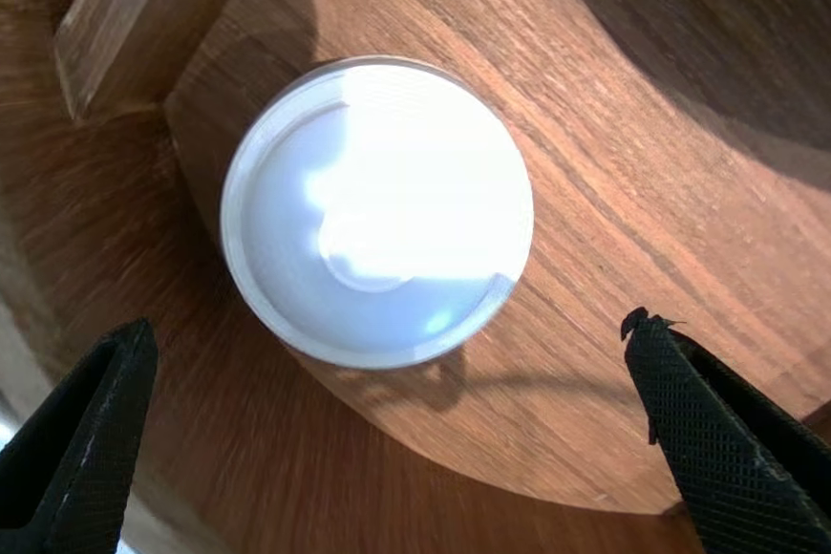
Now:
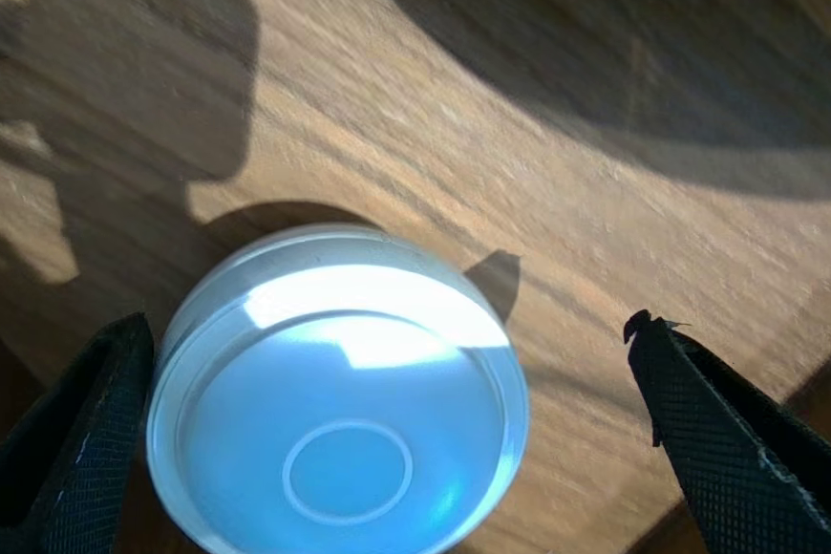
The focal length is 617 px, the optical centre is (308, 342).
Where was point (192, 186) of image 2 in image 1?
hidden
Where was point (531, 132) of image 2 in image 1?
[665, 112]
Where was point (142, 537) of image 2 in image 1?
[280, 388]
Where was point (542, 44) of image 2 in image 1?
[689, 40]
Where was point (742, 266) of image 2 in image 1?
[826, 260]
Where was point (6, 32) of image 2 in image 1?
out of view
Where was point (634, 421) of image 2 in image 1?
hidden
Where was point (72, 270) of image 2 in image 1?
hidden
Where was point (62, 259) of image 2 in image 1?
hidden
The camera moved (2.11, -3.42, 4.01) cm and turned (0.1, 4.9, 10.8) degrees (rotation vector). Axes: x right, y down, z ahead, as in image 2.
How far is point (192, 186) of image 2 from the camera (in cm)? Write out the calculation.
Same point in image 1: hidden, so can't triangulate
Depth by eye ≈ 15.4 cm
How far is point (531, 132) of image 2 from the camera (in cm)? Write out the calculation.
Same point in image 1: (665, 112)
Lens distortion: small
Without the rotation = (665, 112) rotated by (-0.1, -4.9, -10.8) degrees = (552, 67)
Disparity in y = 67 - 132 = -65 px
Pixels from centre = 67 - 342 = -275 px
Depth = (focal length × move down - pixels from centre × move ahead) / disparity = (617 × (-3.42) - (-275) × 4.01) / (-65) = (-2110.14 - (-1102.75)) / (-65) = -1007.39 / (-65) = 15.5 cm
